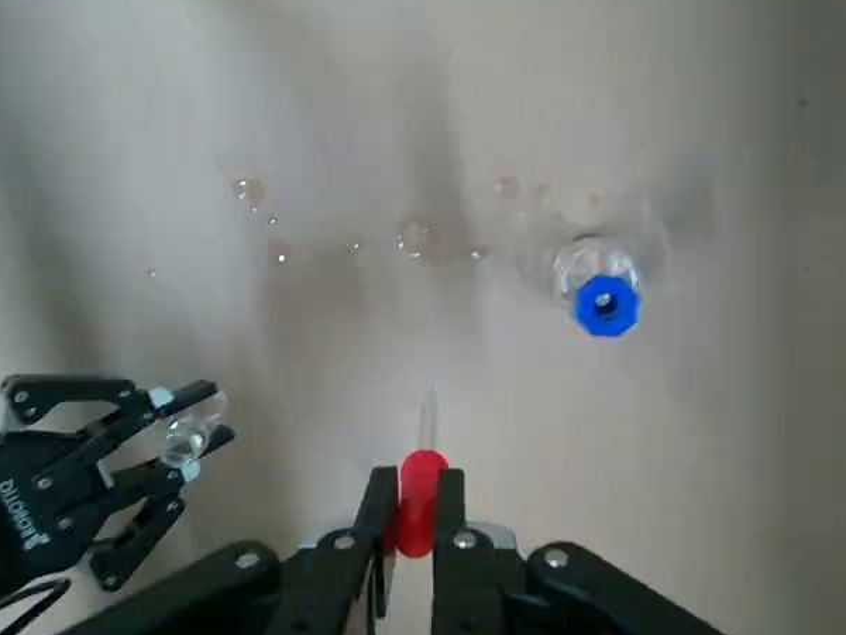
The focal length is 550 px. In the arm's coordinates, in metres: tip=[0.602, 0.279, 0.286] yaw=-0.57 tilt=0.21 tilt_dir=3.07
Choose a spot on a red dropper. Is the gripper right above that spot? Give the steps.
Red dropper: at (419, 487)
Spot straight below the gripper: (507, 295)
Gap right in the picture ≈ 0.001 m
Gap up in the picture ≈ 0.006 m (as if seen from straight overhead; perspective puts the point's pixel below the landing spot)
Picture right, in the arm's axes = (cos(yaw), sin(yaw)) = (cos(-0.57), sin(-0.57)) = (0.842, -0.540)
Picture up, in the arm's axes = (-sin(yaw), cos(yaw)) = (0.540, 0.842)
Move = gap right · picture right + gap up · picture up = 0.001 · (0.842, -0.540) + 0.006 · (0.540, 0.842) = (0.004, 0.005) m
Target = tip + move = (0.602, 0.279) + (0.004, 0.005) = (0.606, 0.284) m
Length of the move = √(0.004² + 0.005²) = 0.006 m
Lined up (within 0.02 m)? 0.006 < 0.02, so yes
